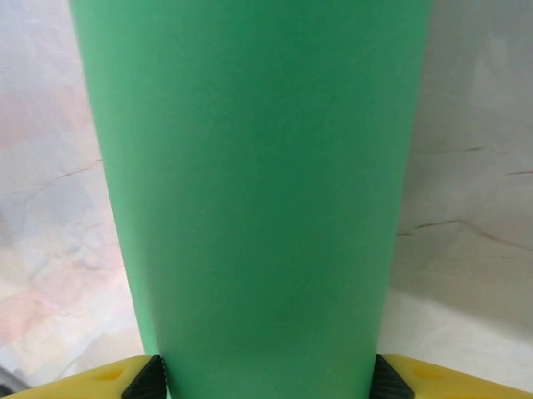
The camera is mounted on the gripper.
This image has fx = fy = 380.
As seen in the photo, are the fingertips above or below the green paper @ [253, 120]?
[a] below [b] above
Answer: [a] below
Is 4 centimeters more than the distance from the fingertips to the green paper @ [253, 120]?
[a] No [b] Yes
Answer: [a] No
